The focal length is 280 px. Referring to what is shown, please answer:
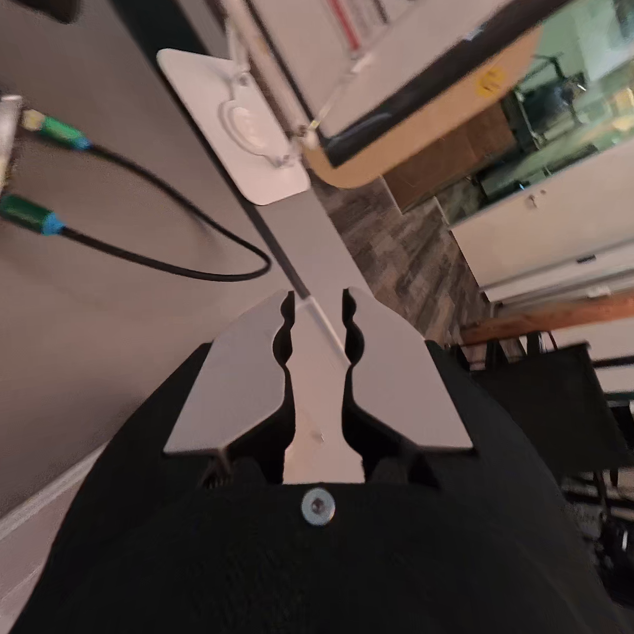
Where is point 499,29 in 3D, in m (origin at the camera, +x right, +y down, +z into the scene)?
(0.160, -0.251, 0.237)

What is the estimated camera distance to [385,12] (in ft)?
0.828

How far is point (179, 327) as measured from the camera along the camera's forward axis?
0.295 metres

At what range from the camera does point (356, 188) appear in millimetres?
2159

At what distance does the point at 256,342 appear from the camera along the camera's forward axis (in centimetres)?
9.6

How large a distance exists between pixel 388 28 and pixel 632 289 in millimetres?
2887

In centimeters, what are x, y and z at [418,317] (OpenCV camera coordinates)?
(83.3, 0.2, 230.8)

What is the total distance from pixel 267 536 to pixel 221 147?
1.482 feet

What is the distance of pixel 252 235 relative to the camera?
15.40 inches

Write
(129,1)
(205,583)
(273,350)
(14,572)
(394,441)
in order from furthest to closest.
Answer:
(129,1) > (14,572) > (273,350) > (394,441) > (205,583)

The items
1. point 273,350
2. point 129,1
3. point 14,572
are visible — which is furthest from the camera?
point 129,1

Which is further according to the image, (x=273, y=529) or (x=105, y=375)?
(x=105, y=375)

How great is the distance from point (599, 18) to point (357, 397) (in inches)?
261.21

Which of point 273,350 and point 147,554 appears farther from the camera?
point 273,350

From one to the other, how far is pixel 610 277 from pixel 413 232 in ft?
9.061

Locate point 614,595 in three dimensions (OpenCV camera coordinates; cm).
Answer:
(284.2, 264.6, 271.5)

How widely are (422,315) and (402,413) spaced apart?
2450 millimetres

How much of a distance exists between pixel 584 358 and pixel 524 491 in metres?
0.790

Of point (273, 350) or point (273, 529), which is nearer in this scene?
point (273, 529)

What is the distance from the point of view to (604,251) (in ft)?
9.616

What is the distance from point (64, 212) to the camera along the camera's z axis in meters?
0.251

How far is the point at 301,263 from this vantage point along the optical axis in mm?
446

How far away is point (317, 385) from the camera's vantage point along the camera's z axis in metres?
0.407
